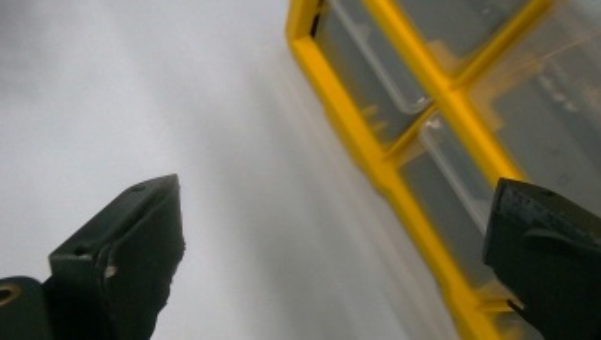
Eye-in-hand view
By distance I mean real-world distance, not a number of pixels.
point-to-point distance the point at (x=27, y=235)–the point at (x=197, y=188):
11.4 centimeters
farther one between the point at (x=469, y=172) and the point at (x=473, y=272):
The point at (x=473, y=272)
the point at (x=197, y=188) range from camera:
28.5 centimeters
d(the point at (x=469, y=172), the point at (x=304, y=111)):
15.2 centimeters
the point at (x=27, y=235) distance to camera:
25.3 centimeters
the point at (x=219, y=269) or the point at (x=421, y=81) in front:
The point at (x=421, y=81)
